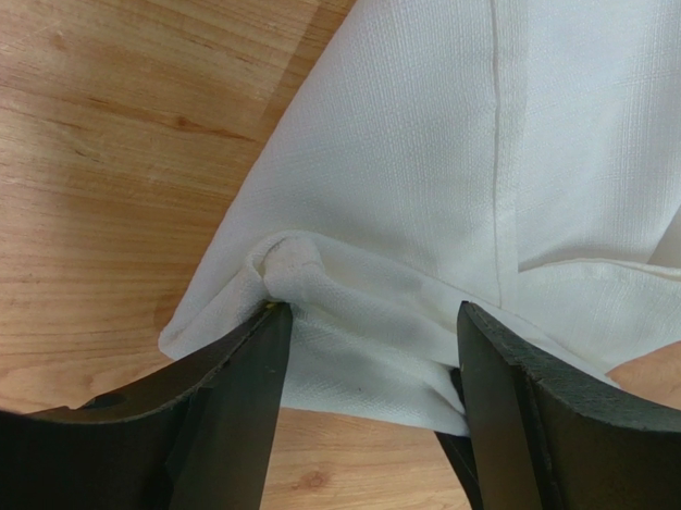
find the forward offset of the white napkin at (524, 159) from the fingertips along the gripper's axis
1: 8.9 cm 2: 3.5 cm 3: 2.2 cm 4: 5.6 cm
4
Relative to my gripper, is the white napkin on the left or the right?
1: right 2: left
1
